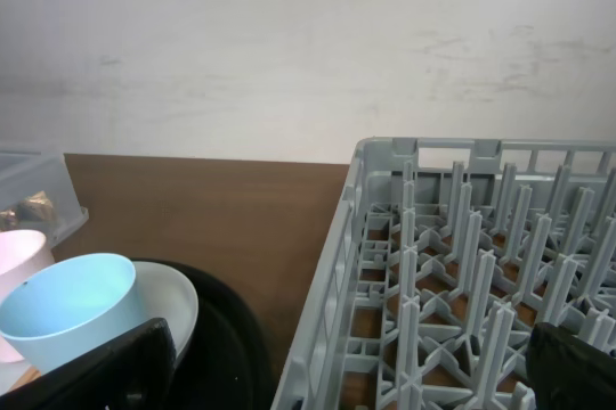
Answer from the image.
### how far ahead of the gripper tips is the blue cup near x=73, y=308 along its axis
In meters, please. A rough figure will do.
0.14 m

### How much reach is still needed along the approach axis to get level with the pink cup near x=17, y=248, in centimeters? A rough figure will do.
17 cm

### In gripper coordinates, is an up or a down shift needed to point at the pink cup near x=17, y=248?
down

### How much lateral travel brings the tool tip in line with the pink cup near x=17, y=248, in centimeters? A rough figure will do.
left: 26 cm

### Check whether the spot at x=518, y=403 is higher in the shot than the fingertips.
no

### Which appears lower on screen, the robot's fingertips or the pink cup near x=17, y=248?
the robot's fingertips

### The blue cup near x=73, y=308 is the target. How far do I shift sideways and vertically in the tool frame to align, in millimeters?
left: 201 mm, down: 109 mm

